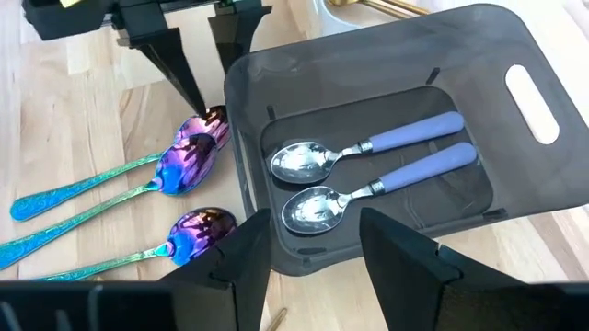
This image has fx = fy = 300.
When the spot at pixel (473, 180) and the spot at pixel (514, 119) are compared by camera distance, the farther is the spot at pixel (473, 180).
From where the picture was taken, the dark grey tray seen at (487, 55) is about 21.0 centimeters away.
From the lens, the spot at pixel (223, 169) is about 25.3 centimeters away.
Along the camera's viewing axis, the spot at pixel (336, 246) is 22.6 centimeters out.
